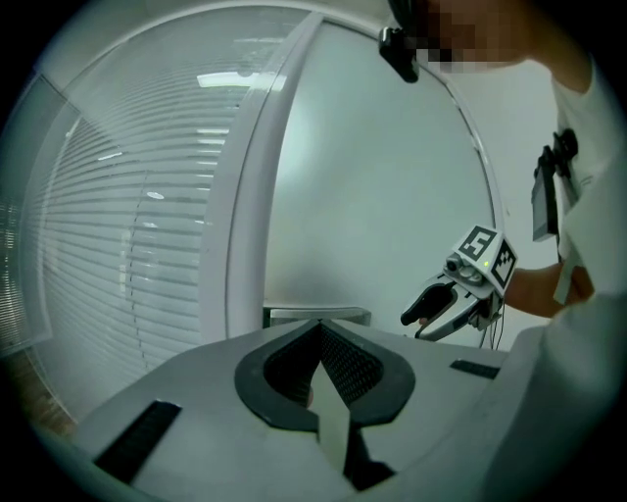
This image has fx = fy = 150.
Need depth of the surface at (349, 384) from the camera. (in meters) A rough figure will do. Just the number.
0.07

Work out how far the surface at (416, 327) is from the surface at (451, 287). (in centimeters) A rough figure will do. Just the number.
15

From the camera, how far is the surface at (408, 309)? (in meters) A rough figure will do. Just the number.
0.21

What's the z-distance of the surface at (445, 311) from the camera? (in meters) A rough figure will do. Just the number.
0.16

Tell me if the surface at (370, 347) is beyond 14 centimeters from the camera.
No

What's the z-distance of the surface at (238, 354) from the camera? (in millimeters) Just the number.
65

